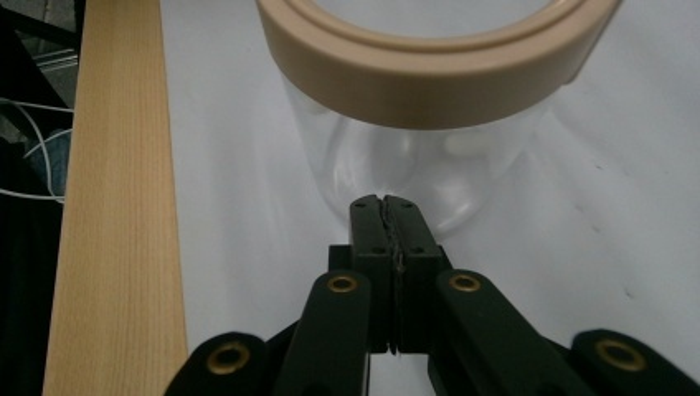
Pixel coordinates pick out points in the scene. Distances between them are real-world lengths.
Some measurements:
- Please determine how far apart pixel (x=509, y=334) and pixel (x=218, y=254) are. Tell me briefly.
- Roughly 12 cm.
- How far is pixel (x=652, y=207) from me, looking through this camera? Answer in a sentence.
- The camera is 14 cm from pixel (x=652, y=207).
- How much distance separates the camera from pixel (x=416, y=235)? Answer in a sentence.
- It's about 8 cm away.
